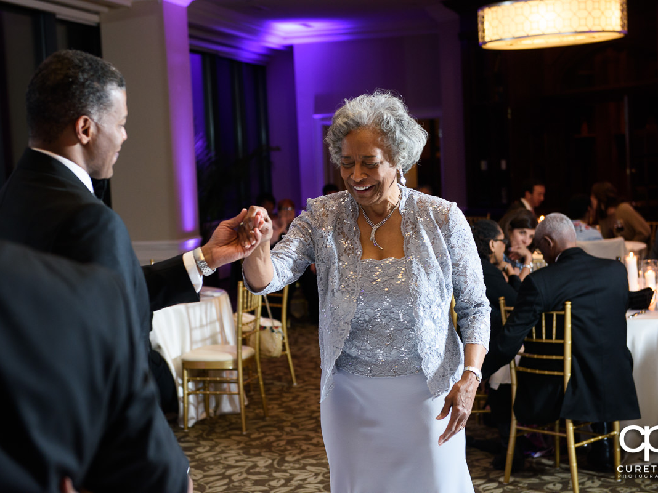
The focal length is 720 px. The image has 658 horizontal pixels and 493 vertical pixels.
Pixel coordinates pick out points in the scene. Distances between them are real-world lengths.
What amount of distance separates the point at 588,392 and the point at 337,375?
1.88 metres

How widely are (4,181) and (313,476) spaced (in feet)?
13.9

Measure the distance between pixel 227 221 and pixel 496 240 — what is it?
9.66 ft

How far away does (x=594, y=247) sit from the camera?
630cm

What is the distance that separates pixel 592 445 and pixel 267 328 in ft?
7.98

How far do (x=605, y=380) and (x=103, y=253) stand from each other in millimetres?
3031

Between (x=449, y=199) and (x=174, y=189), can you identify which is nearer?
(x=174, y=189)

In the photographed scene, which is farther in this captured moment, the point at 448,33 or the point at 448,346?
the point at 448,33

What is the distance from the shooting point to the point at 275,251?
89.3 inches

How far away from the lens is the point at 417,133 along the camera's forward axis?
234cm

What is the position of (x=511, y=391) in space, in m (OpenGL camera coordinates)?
(1.04, -0.82, -4.09)

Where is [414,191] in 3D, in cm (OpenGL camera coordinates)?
(29, 19, -242)

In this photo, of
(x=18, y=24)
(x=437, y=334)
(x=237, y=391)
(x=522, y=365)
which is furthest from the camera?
(x=18, y=24)

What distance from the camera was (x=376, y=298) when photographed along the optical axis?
225 centimetres

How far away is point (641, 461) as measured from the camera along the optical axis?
3.97 m

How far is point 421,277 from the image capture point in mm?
2243

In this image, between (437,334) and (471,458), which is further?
(471,458)

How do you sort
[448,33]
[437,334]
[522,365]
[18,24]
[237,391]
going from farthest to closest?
1. [448,33]
2. [18,24]
3. [237,391]
4. [522,365]
5. [437,334]

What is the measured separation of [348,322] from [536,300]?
67.5 inches

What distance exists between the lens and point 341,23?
11.4 metres

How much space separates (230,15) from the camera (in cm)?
1028

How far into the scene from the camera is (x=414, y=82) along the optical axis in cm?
1171

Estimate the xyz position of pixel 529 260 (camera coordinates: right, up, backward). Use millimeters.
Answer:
(1472, -104, -5272)
